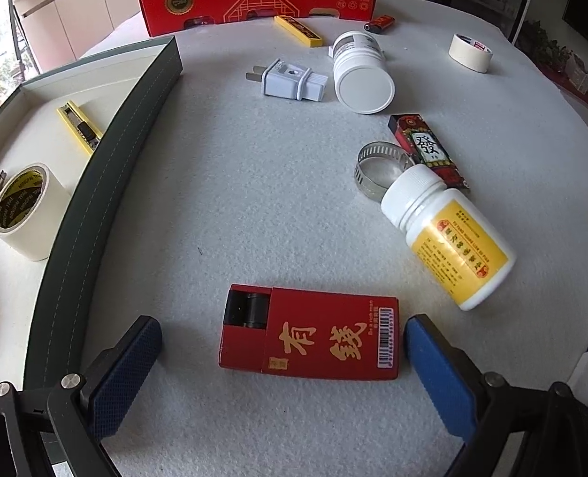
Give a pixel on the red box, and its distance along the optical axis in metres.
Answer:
(310,331), 0.102 metres

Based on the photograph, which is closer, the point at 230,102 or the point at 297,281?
the point at 297,281

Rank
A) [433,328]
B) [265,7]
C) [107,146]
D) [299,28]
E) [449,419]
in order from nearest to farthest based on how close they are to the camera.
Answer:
[449,419], [433,328], [107,146], [299,28], [265,7]

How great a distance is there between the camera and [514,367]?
10.2 centimetres

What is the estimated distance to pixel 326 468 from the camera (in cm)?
8.5

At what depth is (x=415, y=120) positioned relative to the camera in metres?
0.17

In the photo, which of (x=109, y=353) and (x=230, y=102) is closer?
(x=109, y=353)

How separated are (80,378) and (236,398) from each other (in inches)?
2.33

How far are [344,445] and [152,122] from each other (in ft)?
0.69

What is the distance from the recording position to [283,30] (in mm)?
258

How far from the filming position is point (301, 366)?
96mm

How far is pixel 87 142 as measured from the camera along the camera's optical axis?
0.489 ft

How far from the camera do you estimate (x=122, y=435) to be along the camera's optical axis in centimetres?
8.4

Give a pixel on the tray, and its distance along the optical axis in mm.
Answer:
[119, 142], 131 mm

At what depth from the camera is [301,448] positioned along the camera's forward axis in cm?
8.9

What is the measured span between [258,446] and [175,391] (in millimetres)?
40

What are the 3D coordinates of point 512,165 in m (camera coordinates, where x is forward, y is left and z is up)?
(0.169, -0.168, 0.056)

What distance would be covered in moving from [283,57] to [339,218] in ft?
0.57

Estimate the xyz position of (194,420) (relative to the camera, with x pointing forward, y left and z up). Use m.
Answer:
(0.092, 0.038, -0.072)
